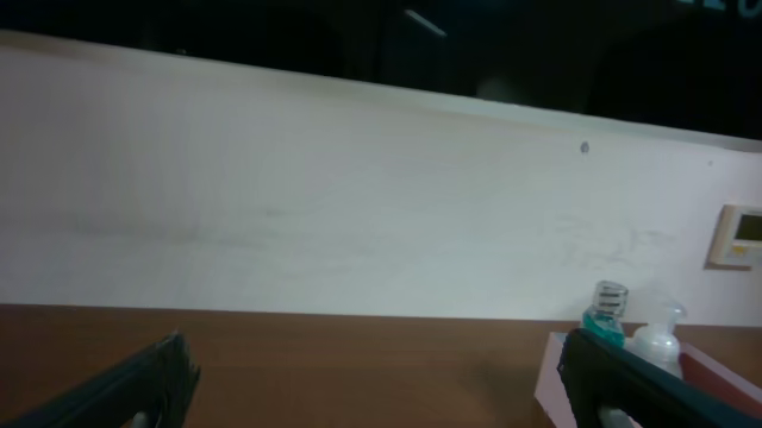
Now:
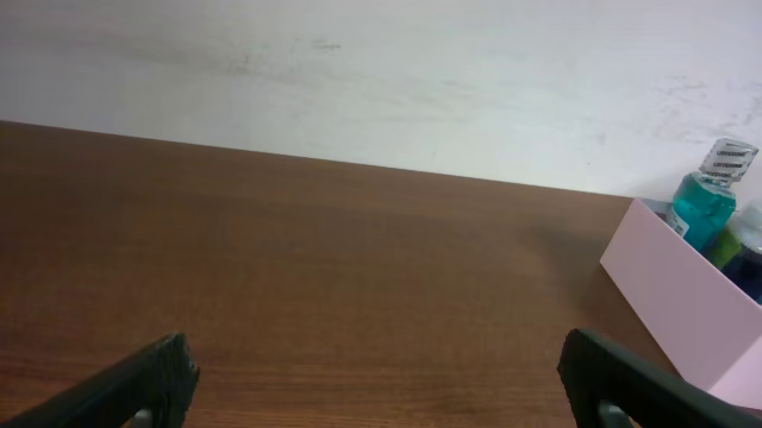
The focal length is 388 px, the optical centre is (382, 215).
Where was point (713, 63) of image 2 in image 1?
[593, 208]
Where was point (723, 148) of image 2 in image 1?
[602, 290]
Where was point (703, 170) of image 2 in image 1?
[594, 308]
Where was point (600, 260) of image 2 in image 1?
[535, 395]
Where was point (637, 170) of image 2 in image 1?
[557, 297]
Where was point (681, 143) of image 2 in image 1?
[587, 271]
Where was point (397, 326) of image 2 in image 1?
out of view
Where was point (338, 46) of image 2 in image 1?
[284, 213]
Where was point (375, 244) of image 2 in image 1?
[322, 403]
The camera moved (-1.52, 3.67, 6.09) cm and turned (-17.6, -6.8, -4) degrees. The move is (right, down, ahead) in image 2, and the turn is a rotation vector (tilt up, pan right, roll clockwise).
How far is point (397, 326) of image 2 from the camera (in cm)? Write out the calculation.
Same point in image 1: out of view, so can't triangulate
Depth ≈ 33.0 cm
